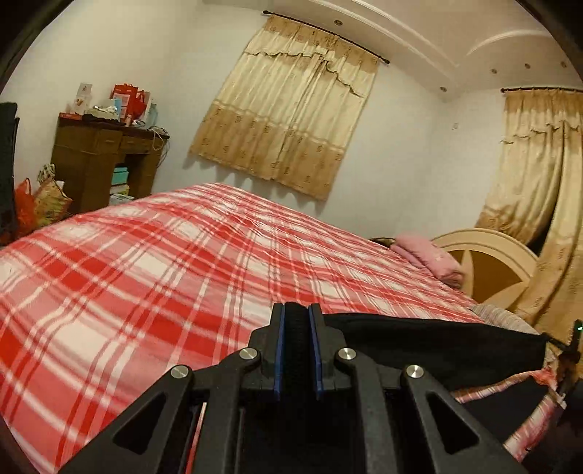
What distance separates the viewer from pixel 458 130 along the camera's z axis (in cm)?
171.7

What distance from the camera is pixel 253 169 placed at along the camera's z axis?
6.763 ft

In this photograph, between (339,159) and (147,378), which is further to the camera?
(339,159)

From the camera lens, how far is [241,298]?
308 millimetres

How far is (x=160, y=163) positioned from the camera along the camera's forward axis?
195.4 centimetres

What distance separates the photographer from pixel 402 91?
6.273 ft

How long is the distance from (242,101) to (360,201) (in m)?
1.63

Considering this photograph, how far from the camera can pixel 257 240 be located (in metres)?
0.58

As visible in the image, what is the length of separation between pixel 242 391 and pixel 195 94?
2598 millimetres

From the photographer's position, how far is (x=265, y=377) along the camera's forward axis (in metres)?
0.07

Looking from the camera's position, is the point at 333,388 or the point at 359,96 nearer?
the point at 333,388

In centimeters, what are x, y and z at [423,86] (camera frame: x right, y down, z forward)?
(163.0, -207.5, 187.4)

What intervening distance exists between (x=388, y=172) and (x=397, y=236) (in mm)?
1001

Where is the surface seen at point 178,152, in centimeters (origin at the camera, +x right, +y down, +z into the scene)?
(-120.6, -103.4, 195.3)

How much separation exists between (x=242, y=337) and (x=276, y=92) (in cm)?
231.1

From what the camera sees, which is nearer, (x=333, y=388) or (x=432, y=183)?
(x=333, y=388)

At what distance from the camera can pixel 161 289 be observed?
22.8 cm
